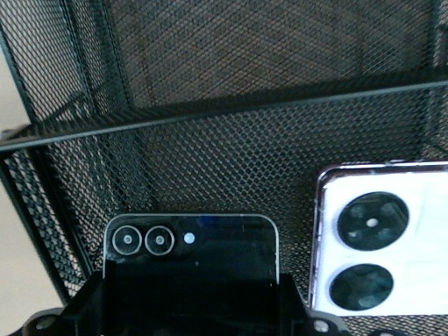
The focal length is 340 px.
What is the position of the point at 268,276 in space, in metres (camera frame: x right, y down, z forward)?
(0.019, 0.045, 0.142)

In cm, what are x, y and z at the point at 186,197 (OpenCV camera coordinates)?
(-3.4, 2.7, 31.0)

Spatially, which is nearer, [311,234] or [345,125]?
[311,234]

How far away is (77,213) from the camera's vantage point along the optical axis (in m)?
0.183

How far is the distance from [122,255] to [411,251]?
0.438 ft

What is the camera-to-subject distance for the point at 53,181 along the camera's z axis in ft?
0.528

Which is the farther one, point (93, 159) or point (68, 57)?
point (93, 159)

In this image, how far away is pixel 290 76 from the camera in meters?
0.265

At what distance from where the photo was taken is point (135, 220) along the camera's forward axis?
5.49 inches

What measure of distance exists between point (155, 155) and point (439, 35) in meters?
0.237

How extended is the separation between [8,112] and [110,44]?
0.108m

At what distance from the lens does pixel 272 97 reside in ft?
0.418

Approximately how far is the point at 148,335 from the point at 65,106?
0.122 meters

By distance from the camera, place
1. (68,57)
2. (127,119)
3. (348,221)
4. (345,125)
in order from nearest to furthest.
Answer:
1. (127,119)
2. (348,221)
3. (68,57)
4. (345,125)

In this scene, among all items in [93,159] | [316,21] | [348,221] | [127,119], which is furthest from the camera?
[316,21]

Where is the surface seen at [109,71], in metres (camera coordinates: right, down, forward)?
(-0.085, -0.071, 0.246)

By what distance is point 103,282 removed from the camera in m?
0.139

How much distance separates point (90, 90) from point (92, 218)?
81 mm

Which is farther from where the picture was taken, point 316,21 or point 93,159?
point 316,21

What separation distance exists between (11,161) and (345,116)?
238 millimetres

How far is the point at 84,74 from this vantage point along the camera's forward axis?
0.206 meters

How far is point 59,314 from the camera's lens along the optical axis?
118mm

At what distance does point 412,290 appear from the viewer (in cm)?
17.4
